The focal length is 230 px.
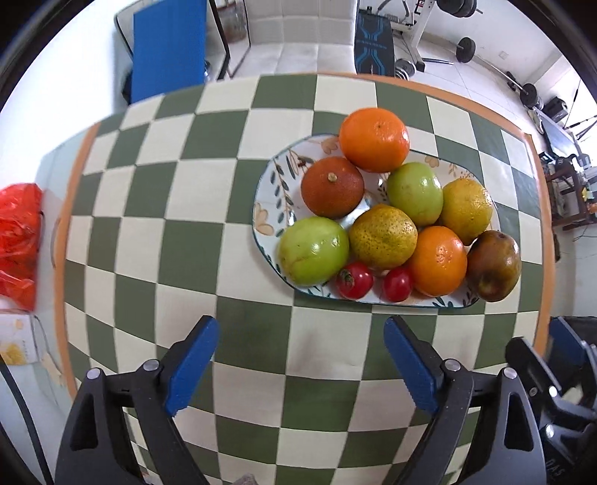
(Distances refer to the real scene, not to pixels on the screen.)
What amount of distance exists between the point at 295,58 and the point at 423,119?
653 millimetres

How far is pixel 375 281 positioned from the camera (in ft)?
0.64

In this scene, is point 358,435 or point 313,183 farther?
point 358,435

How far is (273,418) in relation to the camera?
0.697ft

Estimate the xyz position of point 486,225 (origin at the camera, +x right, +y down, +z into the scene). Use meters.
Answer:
(0.182, -0.028, 0.167)

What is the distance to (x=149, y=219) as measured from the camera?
23.7 cm

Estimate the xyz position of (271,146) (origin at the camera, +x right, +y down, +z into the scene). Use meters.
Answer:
(-0.033, -0.121, 0.239)

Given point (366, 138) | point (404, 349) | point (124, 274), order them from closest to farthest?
1. point (404, 349)
2. point (366, 138)
3. point (124, 274)

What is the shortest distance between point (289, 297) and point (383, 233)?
112mm

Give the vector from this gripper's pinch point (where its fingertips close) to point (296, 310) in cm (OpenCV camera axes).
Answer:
(-0.3, 2.2, 9.2)

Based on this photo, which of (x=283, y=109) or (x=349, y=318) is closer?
(x=349, y=318)

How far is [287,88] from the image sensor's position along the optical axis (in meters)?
0.25

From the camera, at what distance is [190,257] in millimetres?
231

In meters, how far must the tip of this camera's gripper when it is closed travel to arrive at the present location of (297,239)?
0.06

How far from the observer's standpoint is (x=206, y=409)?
215mm

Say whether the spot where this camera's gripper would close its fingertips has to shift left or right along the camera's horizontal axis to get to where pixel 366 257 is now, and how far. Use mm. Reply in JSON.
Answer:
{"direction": "right", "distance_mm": 53}

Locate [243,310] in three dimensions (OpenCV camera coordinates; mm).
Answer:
(-58, 58, 225)

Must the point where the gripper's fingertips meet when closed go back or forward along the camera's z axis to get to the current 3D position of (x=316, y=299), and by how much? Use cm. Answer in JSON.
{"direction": "forward", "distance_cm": 9.3}

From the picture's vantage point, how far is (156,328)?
22.5 cm

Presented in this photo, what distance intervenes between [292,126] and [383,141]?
125mm

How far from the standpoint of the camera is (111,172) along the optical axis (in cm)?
24.7

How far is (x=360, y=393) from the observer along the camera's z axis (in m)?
0.21

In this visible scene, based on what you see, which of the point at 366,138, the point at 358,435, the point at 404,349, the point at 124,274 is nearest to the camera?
the point at 404,349

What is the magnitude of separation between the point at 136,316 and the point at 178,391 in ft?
0.77

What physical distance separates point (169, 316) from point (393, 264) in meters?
0.24

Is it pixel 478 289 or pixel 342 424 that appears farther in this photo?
pixel 342 424

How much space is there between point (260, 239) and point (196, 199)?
0.10 metres
